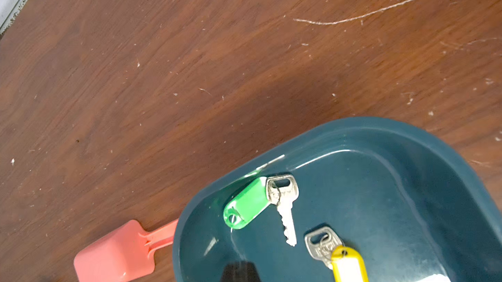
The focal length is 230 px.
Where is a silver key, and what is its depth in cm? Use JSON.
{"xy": [320, 250], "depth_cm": 17.4}
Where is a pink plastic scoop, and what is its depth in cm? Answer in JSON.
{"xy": [115, 260], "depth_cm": 20.9}
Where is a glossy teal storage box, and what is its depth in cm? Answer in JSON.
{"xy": [387, 184], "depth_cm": 16.0}
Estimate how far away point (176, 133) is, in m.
0.23
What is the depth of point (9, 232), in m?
0.33
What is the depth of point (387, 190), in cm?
16.0
